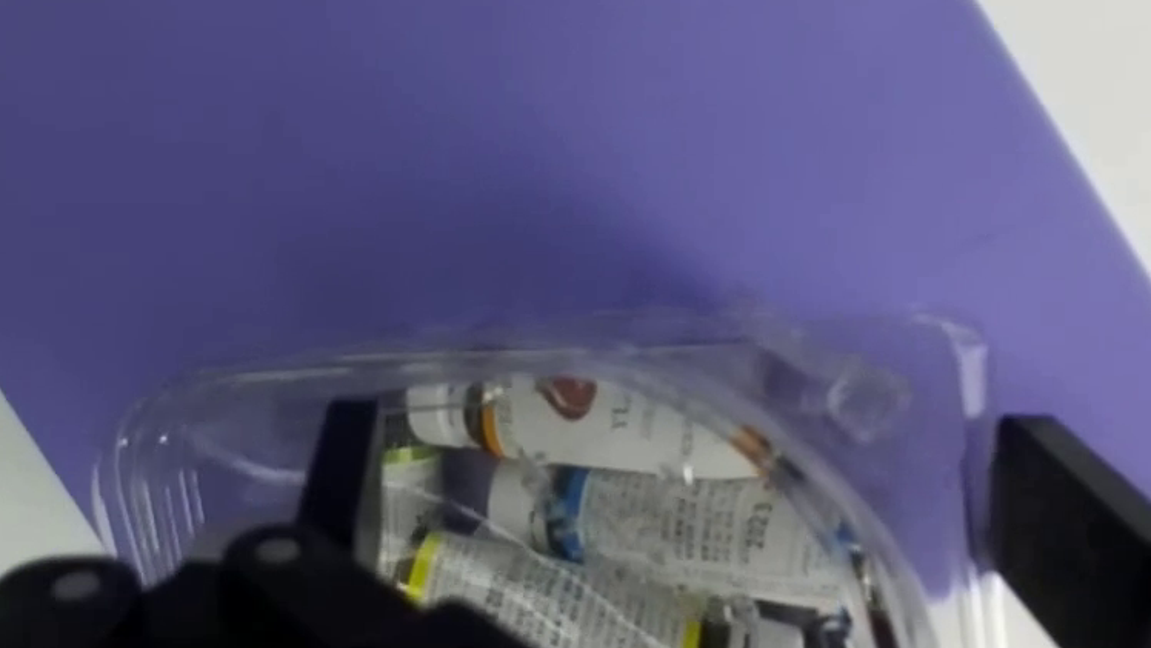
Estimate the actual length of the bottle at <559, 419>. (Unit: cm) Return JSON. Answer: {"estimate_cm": 7.3}
